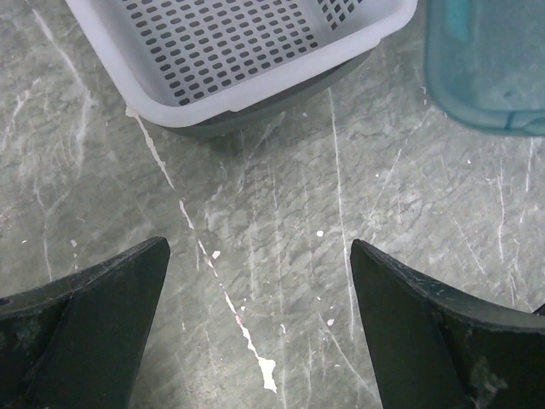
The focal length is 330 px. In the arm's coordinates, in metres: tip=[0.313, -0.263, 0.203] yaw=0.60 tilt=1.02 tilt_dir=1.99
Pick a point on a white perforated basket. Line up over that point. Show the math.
White perforated basket: at (222, 51)
Where the gripper would land: (223, 248)
Offset right in the image ≈ -0.007 m
Offset up in the image ≈ 0.204 m
Image right, in the arm's axes = (cos(yaw), sin(yaw)) = (cos(0.60), sin(0.60)) = (0.825, 0.565)
Image up, in the arm's axes = (-sin(yaw), cos(yaw)) = (-0.565, 0.825)
Move = offset right × image right + offset up × image up = -0.007 × (0.825, 0.565) + 0.204 × (-0.565, 0.825) = (-0.121, 0.164) m
Target = tip + move = (0.313, -0.263) + (-0.121, 0.164) = (0.192, -0.099) m
Distance to move = √((-0.121)² + 0.164²) = 0.204 m
Lined up to begin with (within 0.02 m)? 0.204 ≥ 0.02, so no
